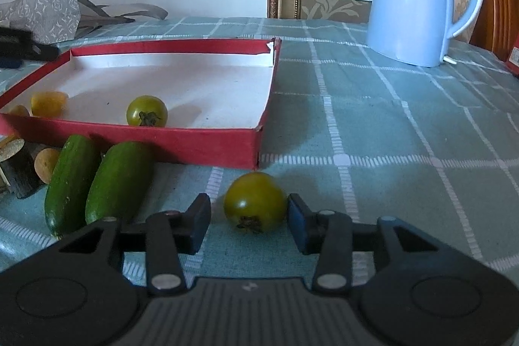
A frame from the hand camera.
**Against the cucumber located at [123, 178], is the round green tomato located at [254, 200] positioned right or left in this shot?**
Right.

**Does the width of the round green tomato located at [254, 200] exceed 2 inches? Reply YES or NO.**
NO.

